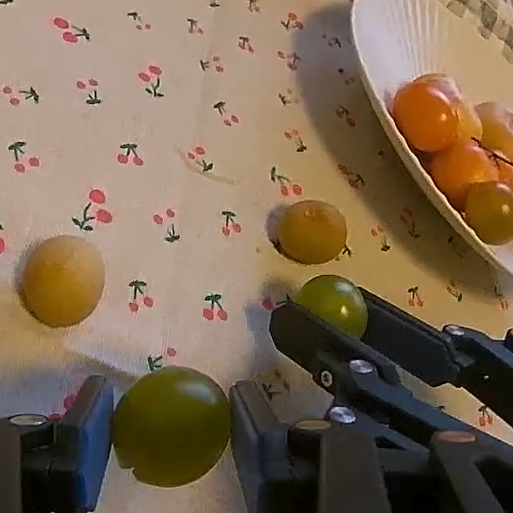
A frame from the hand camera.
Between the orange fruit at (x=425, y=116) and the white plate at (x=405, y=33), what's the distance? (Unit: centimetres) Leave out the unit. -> 10
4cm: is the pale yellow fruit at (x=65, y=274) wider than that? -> no
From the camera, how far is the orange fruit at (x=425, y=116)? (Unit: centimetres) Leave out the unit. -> 30
